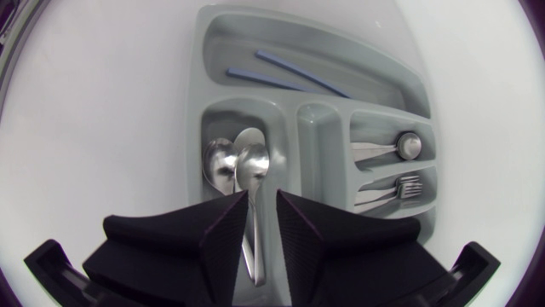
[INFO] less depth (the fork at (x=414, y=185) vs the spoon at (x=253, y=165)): the spoon
